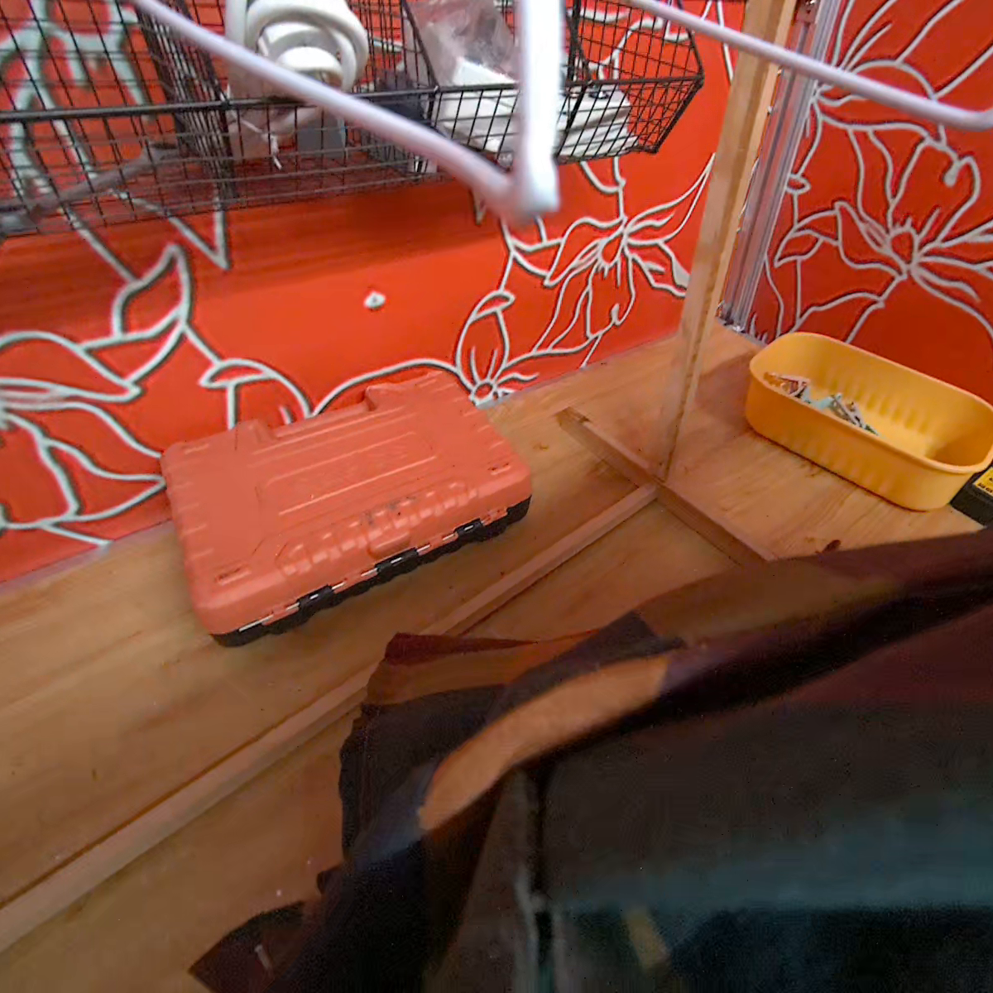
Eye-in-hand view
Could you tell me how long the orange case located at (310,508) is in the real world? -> 10.3 inches
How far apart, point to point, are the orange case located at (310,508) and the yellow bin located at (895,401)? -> 25.4 inches
